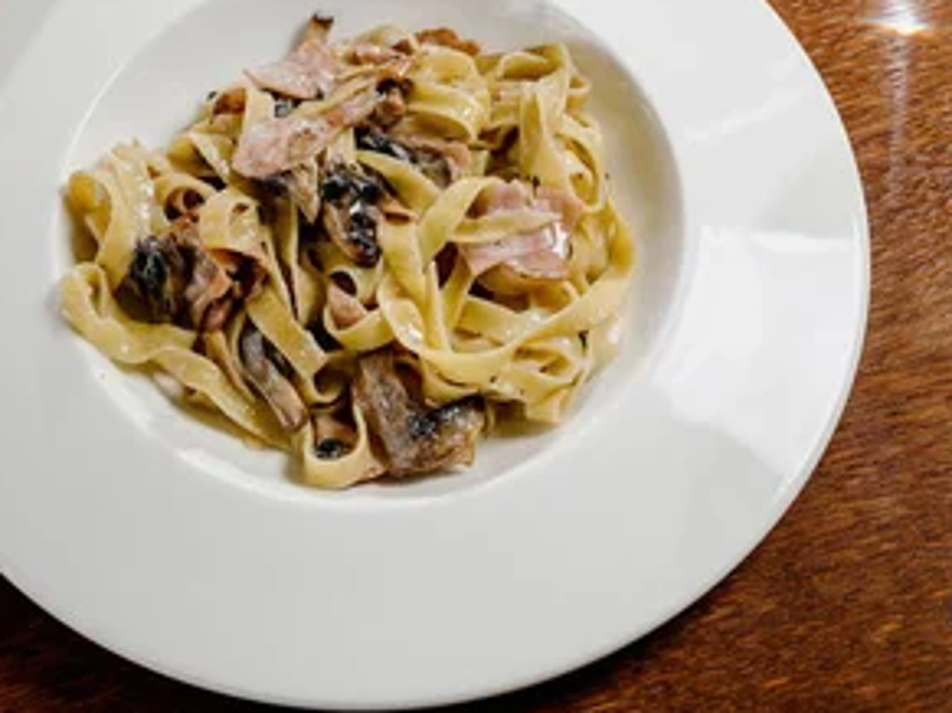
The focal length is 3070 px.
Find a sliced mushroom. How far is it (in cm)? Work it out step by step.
Location: (413, 420)
Edges: (354, 377), (472, 459)
Size in pixels = √((472 - 354)² + (459 - 377)²) = 144 px
Physical size ≈ 4.1 cm
Depth = focal length · physical size / size in pixels = 3070 · 4.1 / 144 = 87.4 cm
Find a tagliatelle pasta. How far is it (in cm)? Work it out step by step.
Location: (361, 253)
Edges: (60, 286), (623, 220)
Size in pixels = √((623 - 60)² + (286 - 220)²) = 567 px
Physical size ≈ 16.8 cm
Depth = focal length · physical size / size in pixels = 3070 · 16.8 / 567 = 91.0 cm
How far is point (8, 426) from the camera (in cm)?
87.1
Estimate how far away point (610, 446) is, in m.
0.863
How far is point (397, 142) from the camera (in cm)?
93.5
